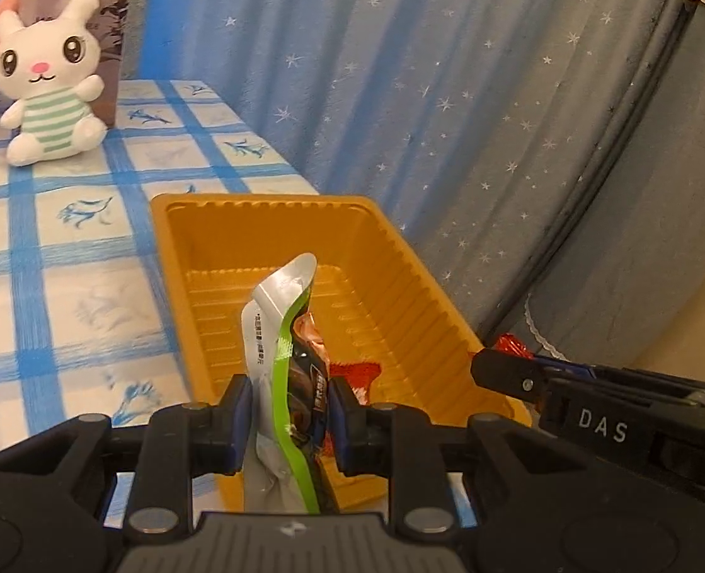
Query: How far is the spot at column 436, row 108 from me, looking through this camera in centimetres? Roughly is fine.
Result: 97
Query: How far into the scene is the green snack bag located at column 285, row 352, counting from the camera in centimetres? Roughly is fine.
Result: 14
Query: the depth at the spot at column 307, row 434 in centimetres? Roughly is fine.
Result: 13
